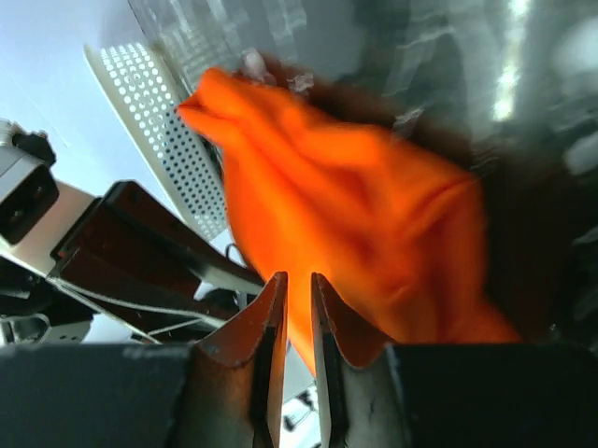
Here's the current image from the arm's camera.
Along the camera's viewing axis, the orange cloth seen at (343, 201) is 11.4 cm out.
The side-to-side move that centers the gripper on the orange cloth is 1.4 cm right.
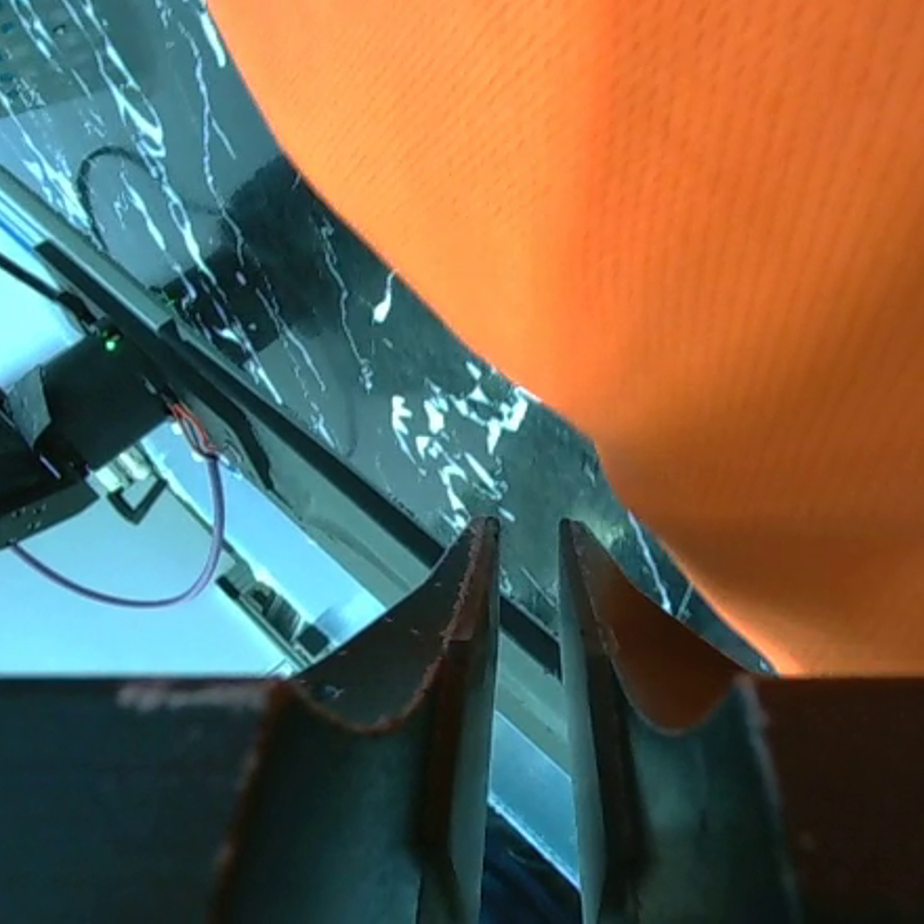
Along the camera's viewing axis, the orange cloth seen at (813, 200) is 7.1 cm out.
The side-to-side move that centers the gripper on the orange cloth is 2.6 cm right.
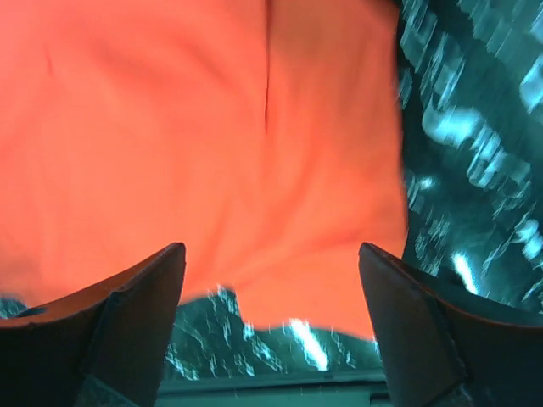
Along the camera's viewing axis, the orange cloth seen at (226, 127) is 25.2 cm out.
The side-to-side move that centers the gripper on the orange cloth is 3.4 cm left.
